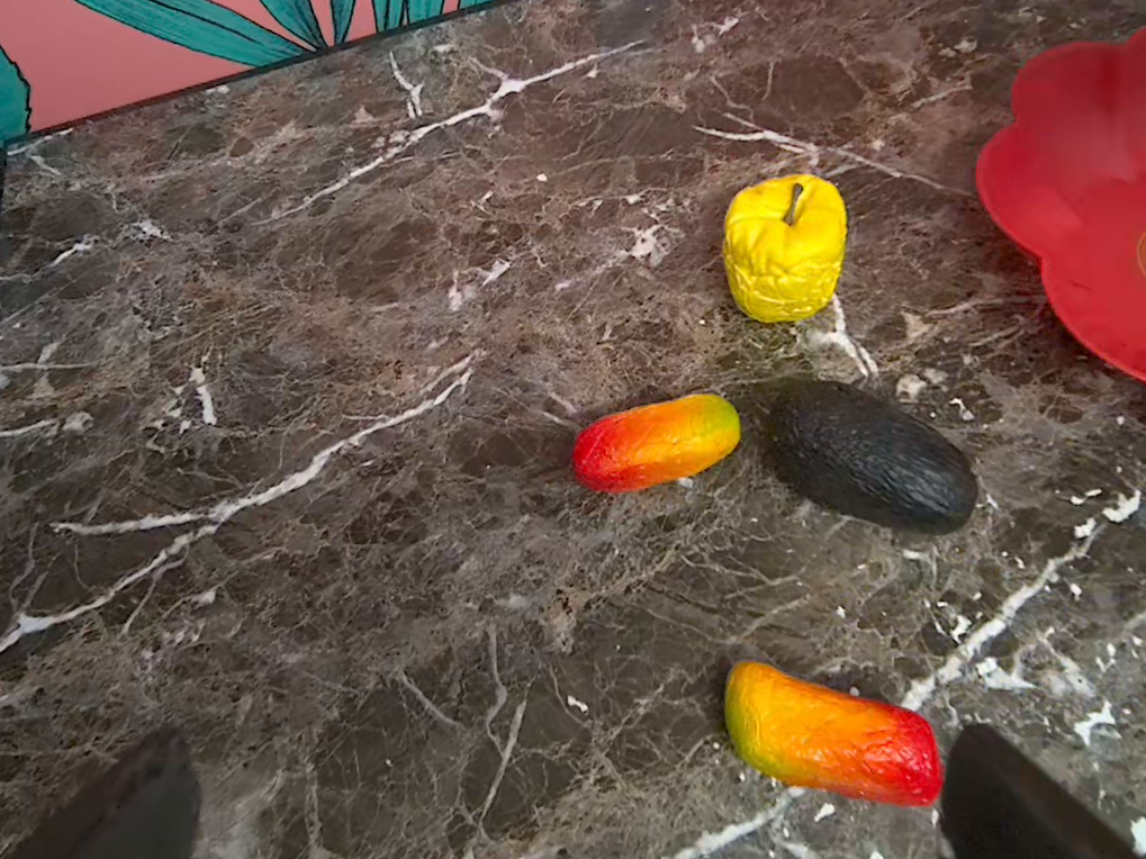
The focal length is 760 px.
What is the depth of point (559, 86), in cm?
52.4
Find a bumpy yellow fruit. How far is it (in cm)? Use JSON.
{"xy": [785, 228], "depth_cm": 37.0}
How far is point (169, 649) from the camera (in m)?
0.354
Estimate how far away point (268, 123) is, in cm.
53.1
